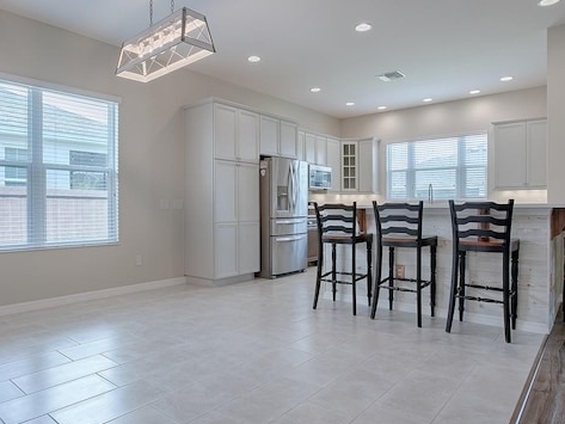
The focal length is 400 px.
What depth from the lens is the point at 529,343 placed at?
3106mm

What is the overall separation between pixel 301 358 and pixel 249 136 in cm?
370

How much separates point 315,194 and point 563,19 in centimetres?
472

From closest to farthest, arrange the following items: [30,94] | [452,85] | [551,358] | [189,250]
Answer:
[551,358] → [30,94] → [189,250] → [452,85]

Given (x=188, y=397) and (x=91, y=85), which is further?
(x=91, y=85)

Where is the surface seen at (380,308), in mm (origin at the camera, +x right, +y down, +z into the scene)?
(952, 957, 4054)

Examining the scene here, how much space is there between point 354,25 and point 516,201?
445 centimetres

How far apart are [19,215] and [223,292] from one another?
7.82ft

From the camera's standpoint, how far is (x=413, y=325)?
3505 millimetres

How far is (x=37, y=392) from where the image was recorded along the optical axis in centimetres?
214

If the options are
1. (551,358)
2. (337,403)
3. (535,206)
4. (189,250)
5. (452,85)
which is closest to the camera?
(337,403)

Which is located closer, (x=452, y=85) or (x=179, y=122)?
(x=179, y=122)

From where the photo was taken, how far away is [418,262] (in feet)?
11.7

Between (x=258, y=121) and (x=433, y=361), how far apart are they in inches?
163

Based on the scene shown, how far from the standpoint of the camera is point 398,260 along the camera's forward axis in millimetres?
4030

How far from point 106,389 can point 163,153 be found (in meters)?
3.55

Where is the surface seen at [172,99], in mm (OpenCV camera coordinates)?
(-1487, -1505, 5333)

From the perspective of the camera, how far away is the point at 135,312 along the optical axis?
3863 millimetres

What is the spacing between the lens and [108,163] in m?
4.65

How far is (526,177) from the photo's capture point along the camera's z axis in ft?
22.4

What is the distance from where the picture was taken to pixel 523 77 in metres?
6.27

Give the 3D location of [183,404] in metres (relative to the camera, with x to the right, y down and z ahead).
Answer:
(-0.52, 1.00, 2.05)

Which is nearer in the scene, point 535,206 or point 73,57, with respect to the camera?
point 535,206
